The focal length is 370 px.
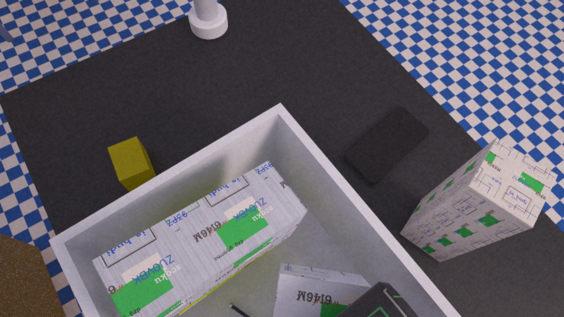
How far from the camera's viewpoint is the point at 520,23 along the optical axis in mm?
1639

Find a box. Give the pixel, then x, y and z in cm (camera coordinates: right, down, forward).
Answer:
[480,203], at (21.0, 4.8, 39.0)

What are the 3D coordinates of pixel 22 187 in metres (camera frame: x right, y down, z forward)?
(-0.866, 0.098, 1.231)

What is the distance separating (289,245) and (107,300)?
0.843 feet

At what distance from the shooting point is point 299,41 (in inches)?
28.80

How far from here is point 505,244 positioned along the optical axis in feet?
1.89

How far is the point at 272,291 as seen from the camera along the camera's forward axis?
530 millimetres

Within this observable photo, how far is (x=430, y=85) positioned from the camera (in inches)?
58.16

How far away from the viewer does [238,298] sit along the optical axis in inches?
20.66

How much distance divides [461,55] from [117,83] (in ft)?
4.61

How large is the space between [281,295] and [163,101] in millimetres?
420

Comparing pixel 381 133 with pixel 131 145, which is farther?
pixel 381 133

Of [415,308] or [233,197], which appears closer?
[233,197]

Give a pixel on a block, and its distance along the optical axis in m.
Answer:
(131, 163), 0.553 m

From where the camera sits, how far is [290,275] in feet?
1.31

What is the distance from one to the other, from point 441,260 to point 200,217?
381 millimetres

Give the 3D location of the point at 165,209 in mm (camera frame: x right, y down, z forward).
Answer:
(-151, 65, 475)

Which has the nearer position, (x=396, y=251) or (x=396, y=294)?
(x=396, y=294)

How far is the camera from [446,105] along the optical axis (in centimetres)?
144.0
